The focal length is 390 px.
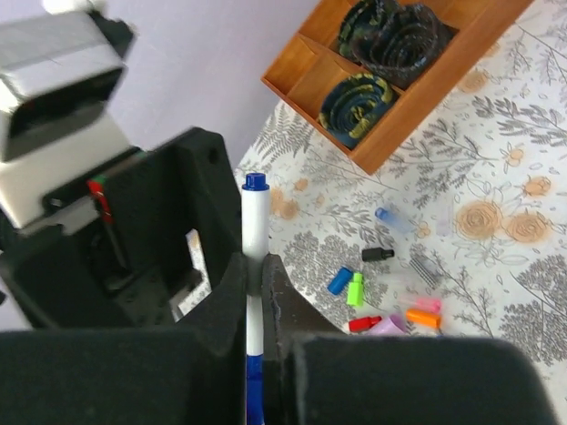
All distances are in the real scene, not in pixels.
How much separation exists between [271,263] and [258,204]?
0.068 ft

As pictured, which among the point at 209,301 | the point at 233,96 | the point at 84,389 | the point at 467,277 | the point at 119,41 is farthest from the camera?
the point at 233,96

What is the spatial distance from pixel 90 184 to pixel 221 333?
105 mm

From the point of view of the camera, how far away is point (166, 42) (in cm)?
54.6

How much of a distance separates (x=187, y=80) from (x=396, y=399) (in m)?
0.615

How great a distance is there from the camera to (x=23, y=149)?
0.439 ft

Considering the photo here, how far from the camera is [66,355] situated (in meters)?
0.032

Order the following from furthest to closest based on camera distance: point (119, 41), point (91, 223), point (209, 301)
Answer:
point (91, 223)
point (119, 41)
point (209, 301)

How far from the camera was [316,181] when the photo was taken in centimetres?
53.3

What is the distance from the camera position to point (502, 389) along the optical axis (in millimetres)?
32

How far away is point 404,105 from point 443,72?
53mm

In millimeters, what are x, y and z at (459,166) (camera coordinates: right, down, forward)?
(179, -47, 413)

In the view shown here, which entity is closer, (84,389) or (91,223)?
(84,389)

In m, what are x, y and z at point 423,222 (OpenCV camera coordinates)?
(0.144, 0.010, 0.416)

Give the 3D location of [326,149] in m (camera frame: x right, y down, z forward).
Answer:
(0.057, -0.086, 0.542)

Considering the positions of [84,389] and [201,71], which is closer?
[84,389]

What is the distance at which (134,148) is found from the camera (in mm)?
172

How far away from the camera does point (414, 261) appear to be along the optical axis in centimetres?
40.2

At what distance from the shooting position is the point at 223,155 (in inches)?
7.25

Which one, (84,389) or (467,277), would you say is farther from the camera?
(467,277)

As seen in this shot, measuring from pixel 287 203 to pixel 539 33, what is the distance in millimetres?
336

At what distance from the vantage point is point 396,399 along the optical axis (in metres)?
0.031

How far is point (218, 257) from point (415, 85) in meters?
0.326
